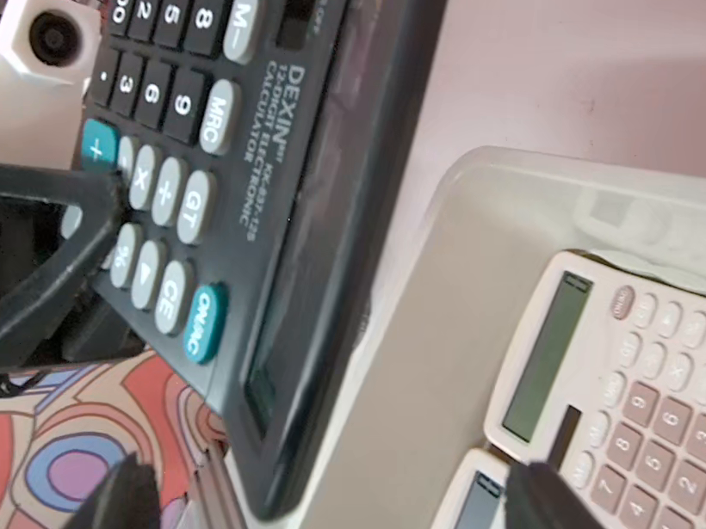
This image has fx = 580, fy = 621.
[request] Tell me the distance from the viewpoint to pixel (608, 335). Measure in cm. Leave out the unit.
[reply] 34.7
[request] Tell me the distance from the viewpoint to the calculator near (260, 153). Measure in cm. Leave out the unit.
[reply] 13.0
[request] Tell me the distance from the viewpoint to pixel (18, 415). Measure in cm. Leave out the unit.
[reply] 69.2
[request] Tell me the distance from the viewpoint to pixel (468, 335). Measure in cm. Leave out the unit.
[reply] 37.8
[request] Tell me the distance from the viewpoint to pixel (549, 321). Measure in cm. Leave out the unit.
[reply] 37.3
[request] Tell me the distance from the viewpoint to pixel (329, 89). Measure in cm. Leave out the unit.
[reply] 11.3
